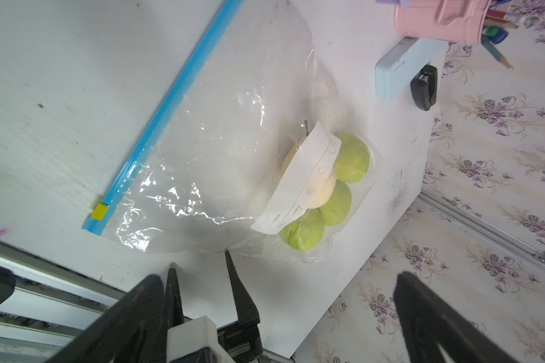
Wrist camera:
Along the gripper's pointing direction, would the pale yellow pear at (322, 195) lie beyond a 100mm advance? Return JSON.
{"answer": true}
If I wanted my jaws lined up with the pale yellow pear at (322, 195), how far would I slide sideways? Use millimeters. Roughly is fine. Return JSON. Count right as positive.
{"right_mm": 55}
